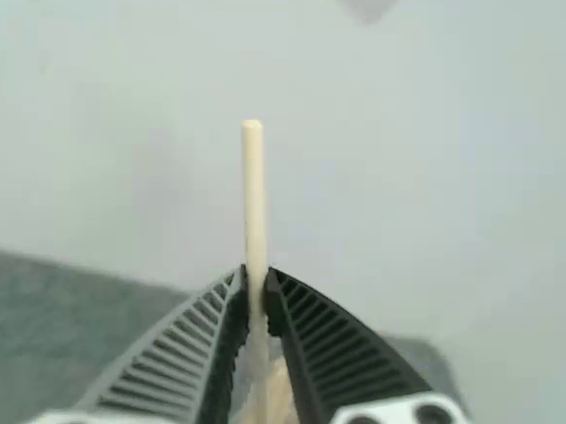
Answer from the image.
[request] The spot at [49, 310] and the spot at [153, 423]: which is further from the camera?
[reply] The spot at [49, 310].
[request] Compute the depth of the spot at [415, 268] in camera coordinates.
[reply] Roughly 598 mm.
[request] depth of the spot at [289, 66]
[reply] Roughly 366 mm.
[request] Along the viewing direction, how far away is the spot at [172, 144]?
[reply] Roughly 392 mm.
[request] The spot at [131, 243] — depth?
[reply] Roughly 454 mm.
[request] How far is the spot at [361, 107] from where the picture was taken?
[reply] Roughly 409 mm.
